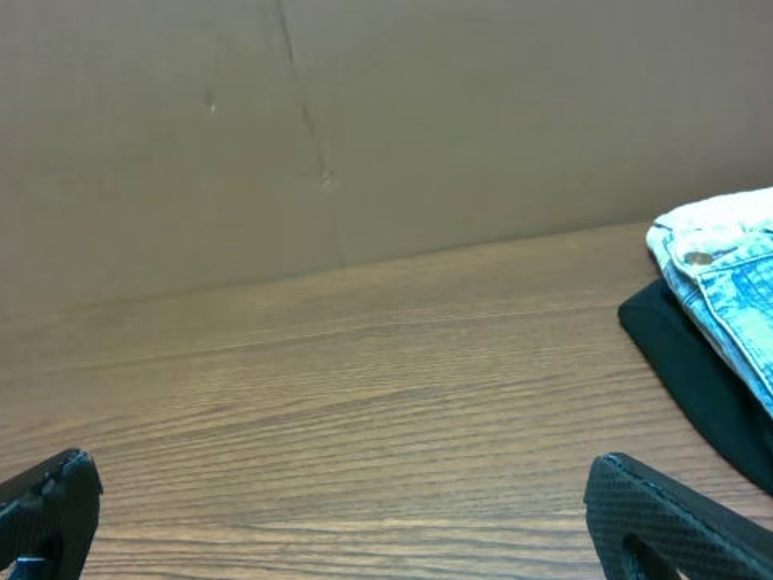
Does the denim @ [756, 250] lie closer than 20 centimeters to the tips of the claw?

Nope.

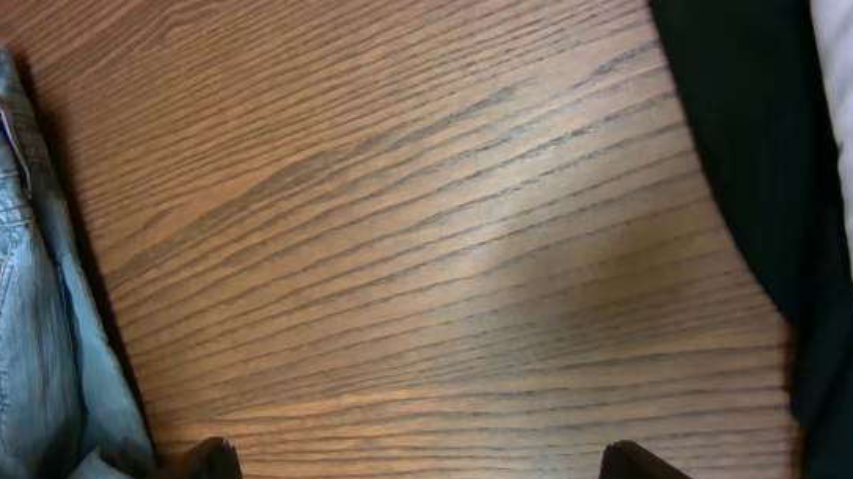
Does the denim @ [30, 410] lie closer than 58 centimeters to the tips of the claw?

Yep.

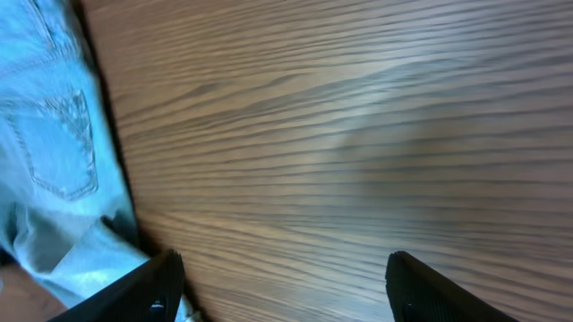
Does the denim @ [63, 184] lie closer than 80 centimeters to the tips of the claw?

Yep.

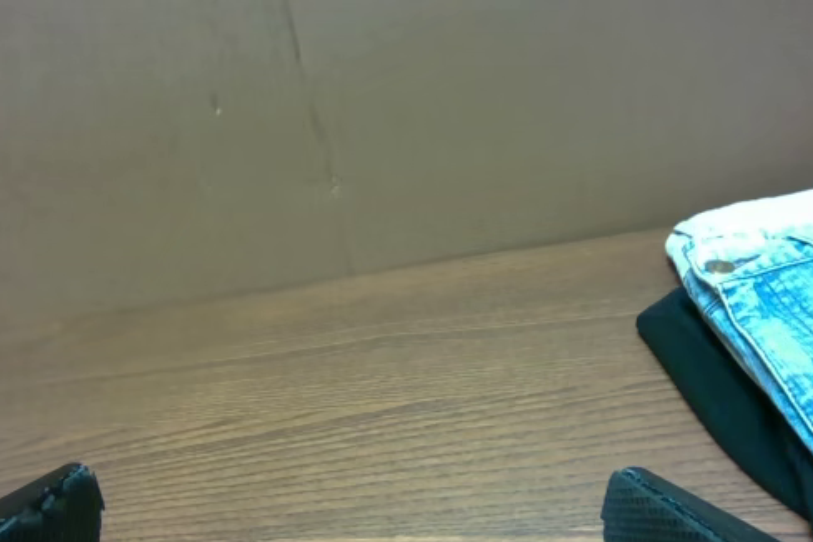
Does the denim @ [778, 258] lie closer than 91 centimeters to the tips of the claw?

Yep.

